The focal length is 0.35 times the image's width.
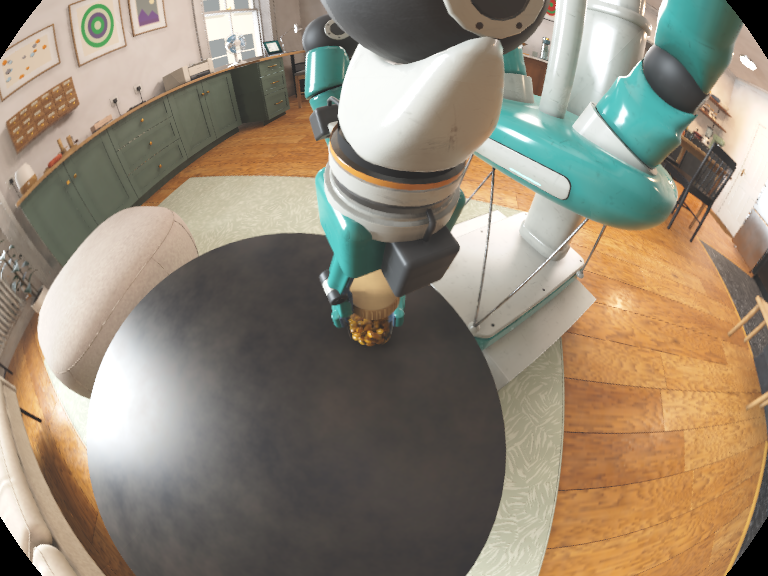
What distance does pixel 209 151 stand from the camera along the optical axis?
1.986 meters

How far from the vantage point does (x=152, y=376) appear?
0.302m

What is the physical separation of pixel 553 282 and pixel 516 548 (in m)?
0.729

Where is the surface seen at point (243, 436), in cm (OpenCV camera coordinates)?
(-17.4, 18.4, 26.7)

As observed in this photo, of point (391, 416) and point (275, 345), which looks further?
point (275, 345)

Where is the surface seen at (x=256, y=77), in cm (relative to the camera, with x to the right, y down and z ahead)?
(-124.9, -206.3, 186.1)

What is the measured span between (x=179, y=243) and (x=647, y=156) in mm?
1219

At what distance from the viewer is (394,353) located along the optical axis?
0.343m

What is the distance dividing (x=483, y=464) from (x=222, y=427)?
323 millimetres

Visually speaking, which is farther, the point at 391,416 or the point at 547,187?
the point at 547,187

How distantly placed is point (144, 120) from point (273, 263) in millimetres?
2149

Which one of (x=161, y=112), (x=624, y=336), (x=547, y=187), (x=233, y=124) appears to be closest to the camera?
(x=547, y=187)

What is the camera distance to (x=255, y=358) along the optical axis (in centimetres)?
33.5

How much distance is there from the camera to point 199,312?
38.1cm

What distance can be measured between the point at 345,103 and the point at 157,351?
47.2cm

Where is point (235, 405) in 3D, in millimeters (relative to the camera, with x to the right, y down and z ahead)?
(-193, 153, 291)

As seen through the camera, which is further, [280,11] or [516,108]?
[280,11]

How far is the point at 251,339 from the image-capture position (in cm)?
35.3

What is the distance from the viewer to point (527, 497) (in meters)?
0.478

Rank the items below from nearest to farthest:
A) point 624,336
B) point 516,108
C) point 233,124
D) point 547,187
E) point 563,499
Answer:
point 547,187, point 516,108, point 563,499, point 624,336, point 233,124

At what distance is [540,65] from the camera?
2.212m

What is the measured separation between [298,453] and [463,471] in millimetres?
189

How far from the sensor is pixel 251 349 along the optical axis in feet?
1.127
